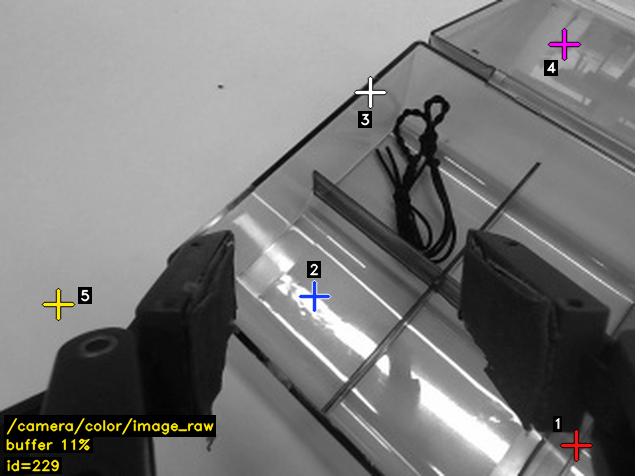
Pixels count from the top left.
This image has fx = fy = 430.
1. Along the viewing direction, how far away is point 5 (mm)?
171 mm
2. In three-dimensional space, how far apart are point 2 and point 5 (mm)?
103 mm
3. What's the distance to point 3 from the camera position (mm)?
157 mm
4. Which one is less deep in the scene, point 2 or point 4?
Point 2
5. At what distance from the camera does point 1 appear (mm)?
140 mm
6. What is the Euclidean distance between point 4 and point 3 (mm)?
134 mm
